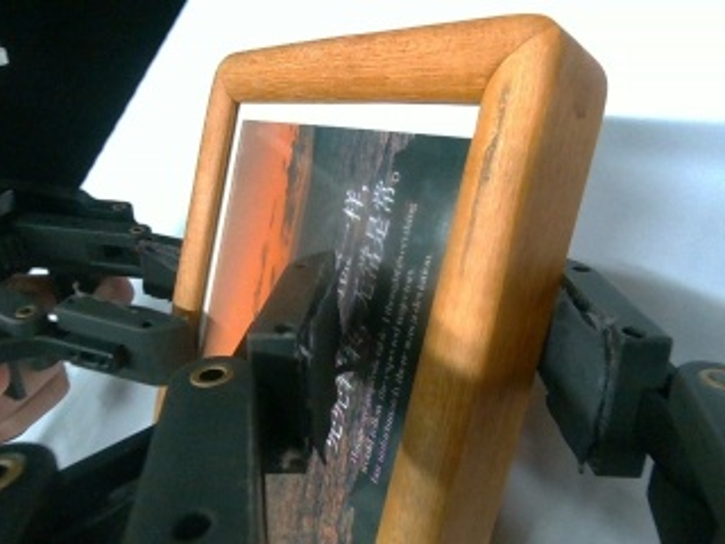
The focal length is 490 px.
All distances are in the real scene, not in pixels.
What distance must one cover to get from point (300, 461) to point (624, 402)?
0.159ft

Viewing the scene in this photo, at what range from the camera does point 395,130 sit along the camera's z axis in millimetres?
94

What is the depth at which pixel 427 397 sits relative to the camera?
0.078 metres

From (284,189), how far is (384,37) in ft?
0.179

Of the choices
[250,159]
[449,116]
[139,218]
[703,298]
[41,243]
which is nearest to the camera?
[449,116]

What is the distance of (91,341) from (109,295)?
78 mm

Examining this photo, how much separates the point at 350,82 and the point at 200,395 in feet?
0.220

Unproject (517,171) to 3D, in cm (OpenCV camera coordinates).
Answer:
(2.2, -1.4, 6.9)

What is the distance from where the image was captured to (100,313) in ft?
0.503

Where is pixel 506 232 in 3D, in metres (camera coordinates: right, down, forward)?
(0.021, -0.006, 0.071)

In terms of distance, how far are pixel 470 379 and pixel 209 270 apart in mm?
122

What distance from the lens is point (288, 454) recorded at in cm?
7.5

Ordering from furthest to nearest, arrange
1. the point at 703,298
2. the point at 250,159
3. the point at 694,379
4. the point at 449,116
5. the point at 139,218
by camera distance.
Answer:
the point at 139,218, the point at 250,159, the point at 703,298, the point at 449,116, the point at 694,379

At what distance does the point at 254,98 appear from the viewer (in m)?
0.155

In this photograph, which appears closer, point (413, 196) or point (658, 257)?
point (413, 196)

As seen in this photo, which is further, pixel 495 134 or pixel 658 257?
pixel 658 257

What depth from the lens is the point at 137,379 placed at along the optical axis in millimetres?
160

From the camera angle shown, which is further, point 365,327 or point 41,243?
point 41,243

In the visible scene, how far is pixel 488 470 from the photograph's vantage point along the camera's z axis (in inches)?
3.23

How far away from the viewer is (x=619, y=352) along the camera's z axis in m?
0.067

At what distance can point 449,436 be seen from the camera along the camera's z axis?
7.5cm

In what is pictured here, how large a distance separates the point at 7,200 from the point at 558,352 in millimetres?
218

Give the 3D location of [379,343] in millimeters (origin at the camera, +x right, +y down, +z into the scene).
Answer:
(3, 13, 92)
